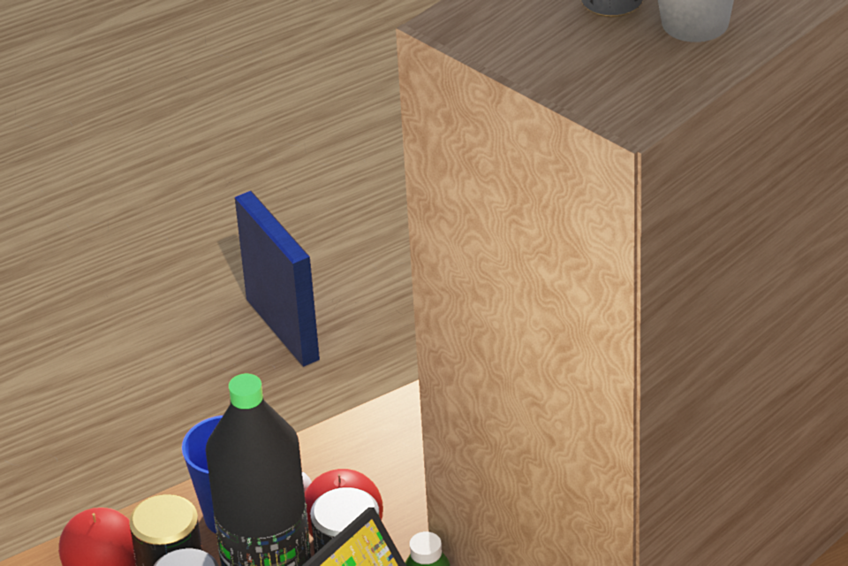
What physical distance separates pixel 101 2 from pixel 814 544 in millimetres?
2768

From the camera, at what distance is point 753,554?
2.694 metres

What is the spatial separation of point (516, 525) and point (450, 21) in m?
0.524

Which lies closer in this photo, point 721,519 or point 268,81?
point 721,519

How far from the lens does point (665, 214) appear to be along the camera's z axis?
229.0 cm

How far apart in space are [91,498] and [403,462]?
55.73 inches

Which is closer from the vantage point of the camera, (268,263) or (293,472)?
(293,472)

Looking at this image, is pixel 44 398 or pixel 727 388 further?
pixel 44 398

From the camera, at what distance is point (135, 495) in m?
4.261

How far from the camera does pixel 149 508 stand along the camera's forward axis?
2731 millimetres

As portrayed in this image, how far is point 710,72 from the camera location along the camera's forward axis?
7.535ft

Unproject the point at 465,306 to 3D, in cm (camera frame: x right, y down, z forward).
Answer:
(3.7, 2.1, 250.4)

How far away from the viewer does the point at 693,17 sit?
2308mm

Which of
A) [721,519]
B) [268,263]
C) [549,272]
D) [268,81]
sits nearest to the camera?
[549,272]

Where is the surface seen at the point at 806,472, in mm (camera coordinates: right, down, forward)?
(366, 182, 2700)

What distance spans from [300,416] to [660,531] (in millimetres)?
1891

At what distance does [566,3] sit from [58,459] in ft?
6.975

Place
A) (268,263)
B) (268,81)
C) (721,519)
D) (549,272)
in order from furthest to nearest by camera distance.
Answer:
1. (268,81)
2. (268,263)
3. (721,519)
4. (549,272)

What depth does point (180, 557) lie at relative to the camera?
2679 millimetres

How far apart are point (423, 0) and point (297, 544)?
2.648 metres

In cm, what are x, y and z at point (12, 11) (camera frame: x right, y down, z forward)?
(-76.5, -50.4, 524.2)

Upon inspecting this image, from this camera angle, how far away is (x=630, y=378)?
238.0 centimetres

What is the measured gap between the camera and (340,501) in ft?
8.943
